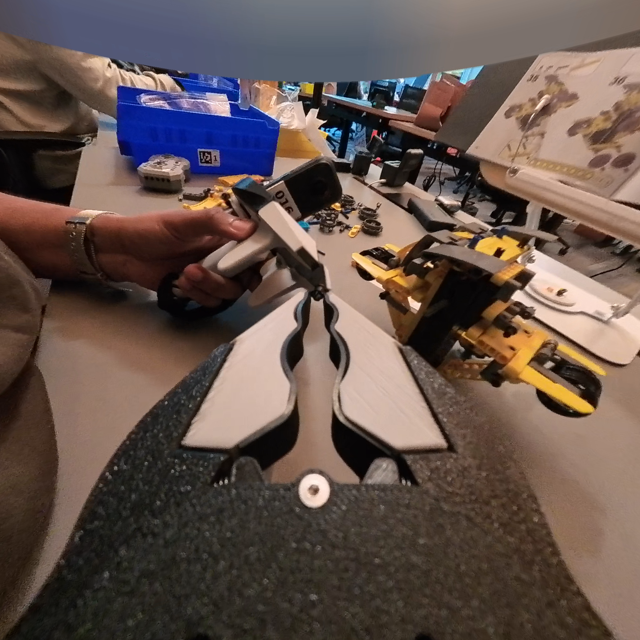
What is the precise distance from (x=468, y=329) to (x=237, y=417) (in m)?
0.183

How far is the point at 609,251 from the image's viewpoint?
2972mm

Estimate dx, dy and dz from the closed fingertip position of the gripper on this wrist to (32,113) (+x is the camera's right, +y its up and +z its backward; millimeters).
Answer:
(-760, 530, -556)

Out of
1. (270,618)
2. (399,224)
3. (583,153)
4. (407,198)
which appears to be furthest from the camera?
(407,198)

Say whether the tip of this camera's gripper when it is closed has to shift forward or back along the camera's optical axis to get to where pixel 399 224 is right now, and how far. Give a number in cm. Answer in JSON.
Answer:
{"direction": "forward", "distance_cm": 37.2}

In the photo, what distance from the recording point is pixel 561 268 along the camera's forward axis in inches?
19.36

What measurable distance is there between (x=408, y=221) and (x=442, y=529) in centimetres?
57.6

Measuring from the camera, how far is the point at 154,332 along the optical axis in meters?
0.237

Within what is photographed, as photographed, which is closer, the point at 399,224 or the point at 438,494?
the point at 438,494

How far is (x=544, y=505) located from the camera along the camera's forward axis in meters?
0.183

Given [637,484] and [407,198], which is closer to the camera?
[637,484]

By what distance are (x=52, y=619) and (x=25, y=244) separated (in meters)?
0.295

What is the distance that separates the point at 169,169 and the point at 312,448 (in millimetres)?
485

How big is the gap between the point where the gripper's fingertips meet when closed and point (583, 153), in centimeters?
35.3

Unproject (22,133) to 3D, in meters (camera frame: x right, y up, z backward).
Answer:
(-0.820, 0.513, -0.741)

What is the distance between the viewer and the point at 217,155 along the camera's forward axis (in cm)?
53.5

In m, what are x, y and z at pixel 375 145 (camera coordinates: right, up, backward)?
(0.148, 0.469, -0.722)

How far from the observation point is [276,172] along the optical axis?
0.644m

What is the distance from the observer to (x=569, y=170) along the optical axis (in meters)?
0.294

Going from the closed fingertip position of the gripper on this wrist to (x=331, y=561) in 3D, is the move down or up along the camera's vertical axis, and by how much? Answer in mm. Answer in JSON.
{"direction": "down", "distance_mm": 53}

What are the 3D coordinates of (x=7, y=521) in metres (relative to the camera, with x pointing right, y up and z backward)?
(-0.132, -0.085, -0.113)

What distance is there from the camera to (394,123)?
2.021 meters

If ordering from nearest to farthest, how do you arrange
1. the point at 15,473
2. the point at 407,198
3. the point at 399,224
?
the point at 15,473 < the point at 399,224 < the point at 407,198

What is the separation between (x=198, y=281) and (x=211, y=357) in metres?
0.146

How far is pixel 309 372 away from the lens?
233mm

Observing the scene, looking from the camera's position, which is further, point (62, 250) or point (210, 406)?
point (62, 250)

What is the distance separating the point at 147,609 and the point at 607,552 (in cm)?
26.3
